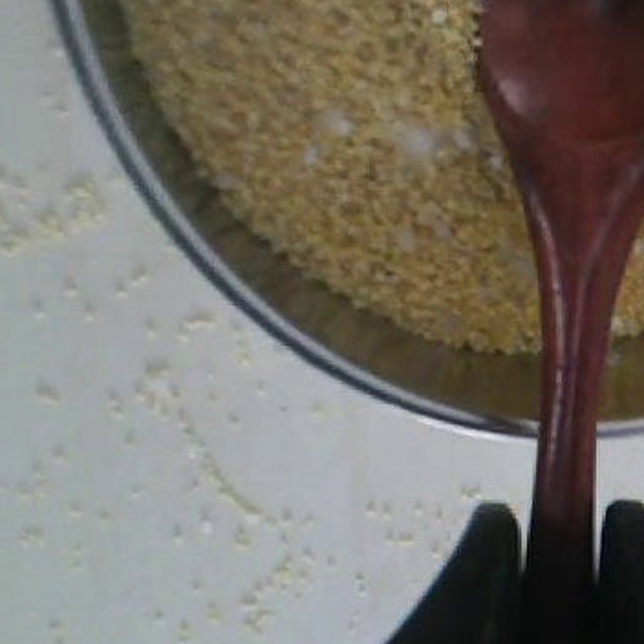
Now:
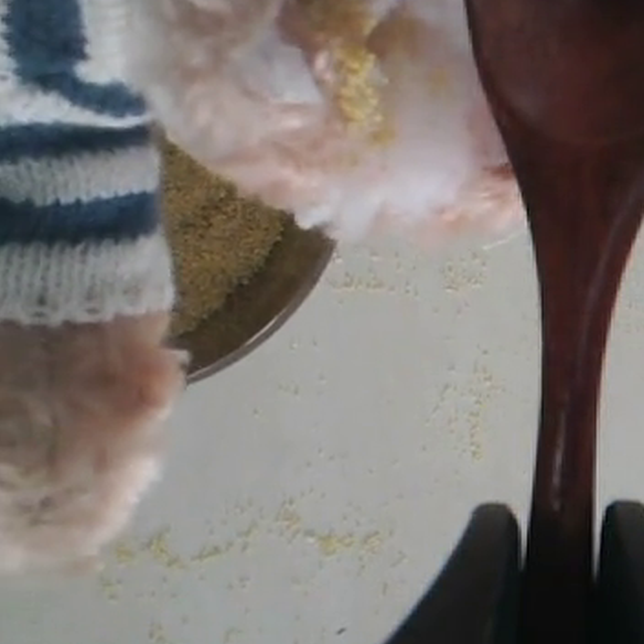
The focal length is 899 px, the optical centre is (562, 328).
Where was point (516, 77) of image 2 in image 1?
moved
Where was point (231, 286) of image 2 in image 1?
out of view
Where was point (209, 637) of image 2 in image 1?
out of view
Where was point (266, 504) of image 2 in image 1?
out of view
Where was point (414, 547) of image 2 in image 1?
out of view
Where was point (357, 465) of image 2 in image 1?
out of view
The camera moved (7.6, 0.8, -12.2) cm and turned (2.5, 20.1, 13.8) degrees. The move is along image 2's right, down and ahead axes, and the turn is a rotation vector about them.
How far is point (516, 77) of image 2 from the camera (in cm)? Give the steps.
In image 1: it moved, so can't triangulate
Estimated depth ≈ 10.9 cm
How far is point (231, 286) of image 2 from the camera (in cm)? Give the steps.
In image 1: out of view, so can't triangulate
Estimated depth ≈ 28.5 cm
